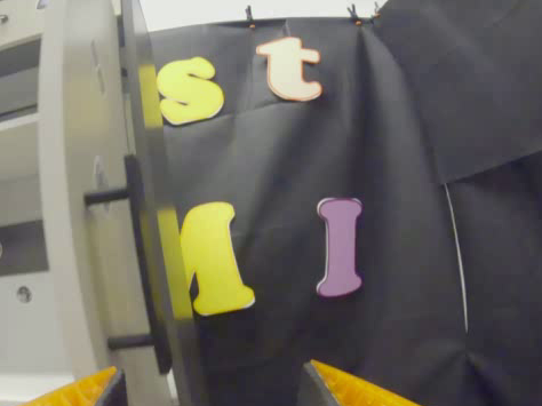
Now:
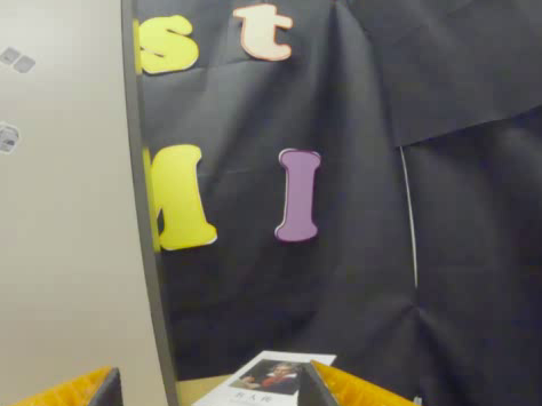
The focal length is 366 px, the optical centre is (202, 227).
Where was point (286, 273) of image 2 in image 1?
[330, 330]
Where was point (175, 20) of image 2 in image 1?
[195, 62]
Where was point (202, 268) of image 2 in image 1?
[240, 331]
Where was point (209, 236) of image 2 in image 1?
[247, 299]
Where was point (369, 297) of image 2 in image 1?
[418, 347]
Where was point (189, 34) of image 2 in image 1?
[212, 78]
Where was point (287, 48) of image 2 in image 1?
[317, 85]
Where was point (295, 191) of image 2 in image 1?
[336, 243]
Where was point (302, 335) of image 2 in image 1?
hidden
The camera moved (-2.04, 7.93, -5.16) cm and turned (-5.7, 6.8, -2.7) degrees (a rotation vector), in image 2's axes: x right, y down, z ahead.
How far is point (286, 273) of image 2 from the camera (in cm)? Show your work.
In image 1: (330, 330)
Lens distortion: too large to triangulate
Estimated depth: about 100.4 cm
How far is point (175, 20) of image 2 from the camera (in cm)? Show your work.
In image 1: (195, 62)
Lens distortion: too large to triangulate
Estimated depth: about 98.3 cm
